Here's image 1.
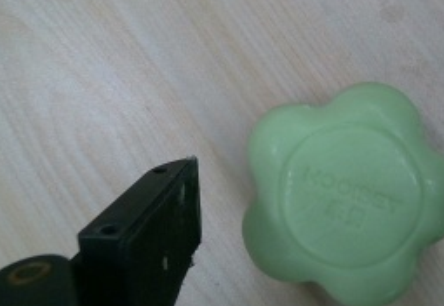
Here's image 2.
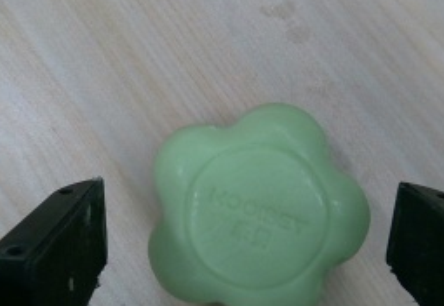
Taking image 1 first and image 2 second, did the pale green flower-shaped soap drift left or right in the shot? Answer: left
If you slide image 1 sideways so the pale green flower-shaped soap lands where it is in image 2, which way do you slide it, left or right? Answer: left
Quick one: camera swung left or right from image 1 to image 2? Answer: right
